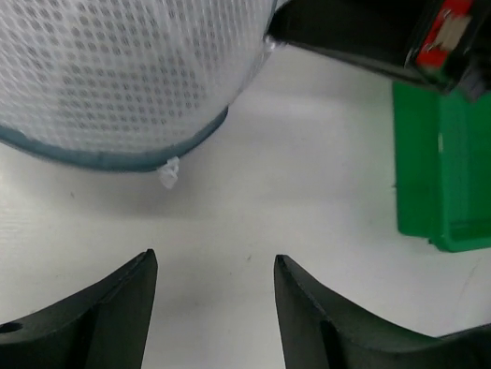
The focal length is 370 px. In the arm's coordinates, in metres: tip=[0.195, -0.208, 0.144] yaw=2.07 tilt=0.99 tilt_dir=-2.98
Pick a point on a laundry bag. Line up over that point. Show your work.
Laundry bag: at (100, 75)
Where the gripper would land: (137, 245)
Error right in the picture ≈ -0.045 m
Error up in the picture ≈ 0.070 m
Picture right, in the arm's axes = (cos(yaw), sin(yaw)) = (cos(2.07), sin(2.07)) = (-0.479, 0.878)
Picture up, in the arm's axes = (-sin(yaw), cos(yaw)) = (-0.878, -0.479)
Move = error right · picture right + error up · picture up = -0.045 · (-0.479, 0.878) + 0.070 · (-0.878, -0.479) = (-0.040, -0.073) m
Goal = tip + move = (0.195, -0.208) + (-0.040, -0.073) = (0.155, -0.281) m
Length of the move = √((-0.040)² + (-0.073)²) = 0.083 m
Lined up to begin with (within 0.02 m)? 0.083 ≥ 0.02, so no
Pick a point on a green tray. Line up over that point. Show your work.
Green tray: at (464, 169)
Where the gripper would land: (137, 245)
Error right in the picture ≈ 0.395 m
Error up in the picture ≈ 0.089 m
Picture right, in the arm's axes = (cos(yaw), sin(yaw)) = (cos(2.07), sin(2.07)) = (-0.479, 0.878)
Picture up, in the arm's axes = (-sin(yaw), cos(yaw)) = (-0.878, -0.479)
Move = error right · picture right + error up · picture up = 0.395 · (-0.479, 0.878) + 0.089 · (-0.878, -0.479) = (-0.267, 0.304) m
Goal = tip + move = (0.195, -0.208) + (-0.267, 0.304) = (-0.072, 0.096) m
Length of the move = √((-0.267)² + 0.304²) = 0.405 m
Lined up to begin with (within 0.02 m)? 0.405 ≥ 0.02, so no
